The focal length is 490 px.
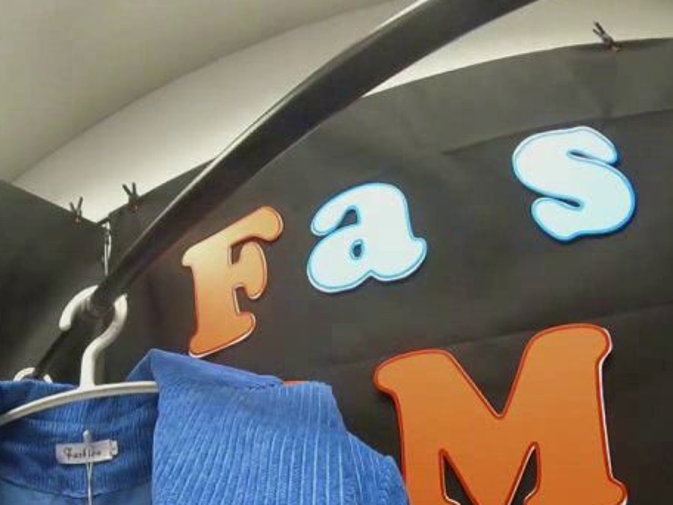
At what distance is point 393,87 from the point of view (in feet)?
3.841

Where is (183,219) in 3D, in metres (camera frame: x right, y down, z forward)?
(-0.075, -0.021, 0.230)

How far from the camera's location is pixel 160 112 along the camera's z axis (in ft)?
7.601

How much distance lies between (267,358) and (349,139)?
2.036ft

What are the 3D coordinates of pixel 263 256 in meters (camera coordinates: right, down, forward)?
(-0.165, 0.008, 1.073)

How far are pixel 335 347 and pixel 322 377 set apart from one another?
0.224 ft

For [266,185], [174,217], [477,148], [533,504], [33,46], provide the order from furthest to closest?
[33,46] → [266,185] → [477,148] → [533,504] → [174,217]

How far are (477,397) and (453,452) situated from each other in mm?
107

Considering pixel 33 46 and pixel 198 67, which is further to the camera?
pixel 198 67

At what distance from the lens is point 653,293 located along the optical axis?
63.7 cm

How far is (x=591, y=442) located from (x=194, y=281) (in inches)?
37.63

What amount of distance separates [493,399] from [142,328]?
898 mm

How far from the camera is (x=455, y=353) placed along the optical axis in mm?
759

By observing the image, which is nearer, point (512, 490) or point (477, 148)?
point (512, 490)

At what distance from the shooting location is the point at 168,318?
112.5cm

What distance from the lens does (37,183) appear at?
2.604m

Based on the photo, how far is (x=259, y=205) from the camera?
116.2cm

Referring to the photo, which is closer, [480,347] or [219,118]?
[480,347]

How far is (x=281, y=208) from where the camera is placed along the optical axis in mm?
1119

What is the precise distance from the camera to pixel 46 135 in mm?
2498

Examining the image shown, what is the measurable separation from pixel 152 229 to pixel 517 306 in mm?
648

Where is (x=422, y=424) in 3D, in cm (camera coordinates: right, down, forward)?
(15.1, 31.4, 72.8)

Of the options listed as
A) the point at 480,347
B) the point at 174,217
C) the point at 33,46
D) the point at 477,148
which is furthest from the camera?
the point at 33,46
